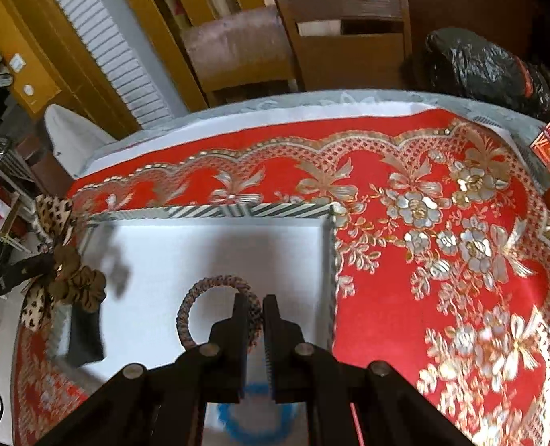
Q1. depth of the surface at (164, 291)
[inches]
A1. 9.3 in

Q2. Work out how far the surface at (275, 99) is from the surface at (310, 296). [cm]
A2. 34.4 cm

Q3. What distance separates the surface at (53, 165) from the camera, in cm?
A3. 69.3 cm

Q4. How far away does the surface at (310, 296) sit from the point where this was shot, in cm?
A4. 20.8 cm

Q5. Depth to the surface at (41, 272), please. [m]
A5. 0.153 m

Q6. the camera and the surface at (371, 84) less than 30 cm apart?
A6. No

